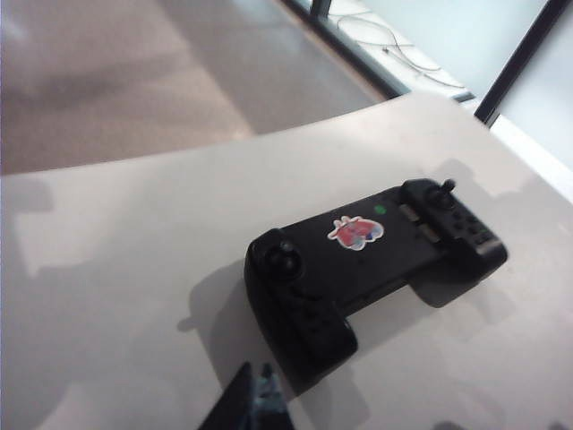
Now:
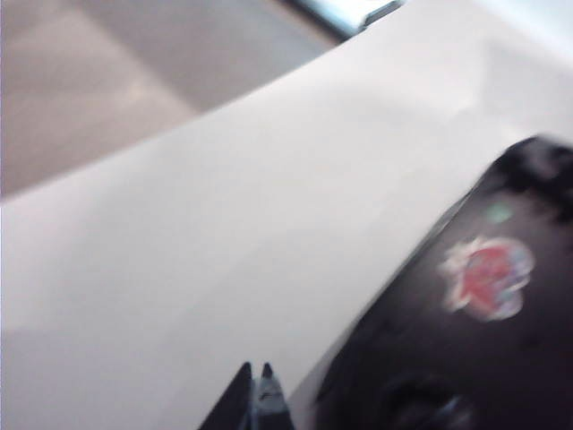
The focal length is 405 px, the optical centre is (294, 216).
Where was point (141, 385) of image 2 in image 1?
[178, 235]
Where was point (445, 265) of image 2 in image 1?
[331, 222]
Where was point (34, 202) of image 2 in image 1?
[156, 158]
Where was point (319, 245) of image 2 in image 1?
[281, 208]
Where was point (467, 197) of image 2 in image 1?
[366, 199]
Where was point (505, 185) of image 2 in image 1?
[392, 199]
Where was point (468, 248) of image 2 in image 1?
[349, 219]
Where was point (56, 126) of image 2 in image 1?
[173, 147]
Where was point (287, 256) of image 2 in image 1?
[262, 208]
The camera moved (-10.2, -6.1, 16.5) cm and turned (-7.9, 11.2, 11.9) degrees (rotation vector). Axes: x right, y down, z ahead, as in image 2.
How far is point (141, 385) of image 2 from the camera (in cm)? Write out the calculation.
Same point in image 1: (178, 235)
Lens distortion: small
With the camera's turn undone = (178, 235) rotated by (7.9, -11.2, -11.9) degrees = (88, 213)
Disparity in y = 213 − 385 = -172 px
Pixels from centre = 213 − 216 = -3 px
Depth = (focal length × move down − pixels from centre × move ahead) ÷ disparity = (405 × (-6.1) − (-3) × 16.5) ÷ (-172) = (-2470.5 − (-49.5)) ÷ (-172) = -2421 ÷ (-172) = 14.1 cm
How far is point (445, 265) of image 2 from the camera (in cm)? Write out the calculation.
Same point in image 1: (331, 222)
Lens distortion: small
With the camera's turn undone = (331, 222) rotated by (7.9, -11.2, -11.9) degrees = (247, 167)
Disparity in x = 247 − 445 = -198 px
Pixels from centre = 247 − 294 = -47 px
Depth = (focal length × move right − pixels from centre × move ahead) ÷ disparity = (405 × (-10.2) − (-47) × 16.5) ÷ (-198) = (-4131 − (-775.5)) ÷ (-198) = -3355.5 ÷ (-198) = 16.9 cm
